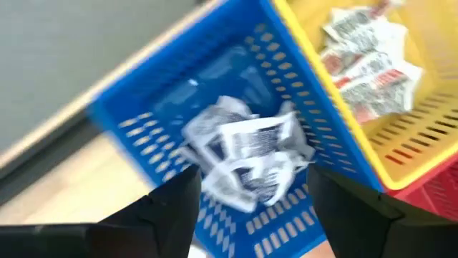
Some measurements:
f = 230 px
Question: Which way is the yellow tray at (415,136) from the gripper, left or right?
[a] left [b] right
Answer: b

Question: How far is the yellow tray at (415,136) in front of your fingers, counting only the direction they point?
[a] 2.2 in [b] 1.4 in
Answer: a

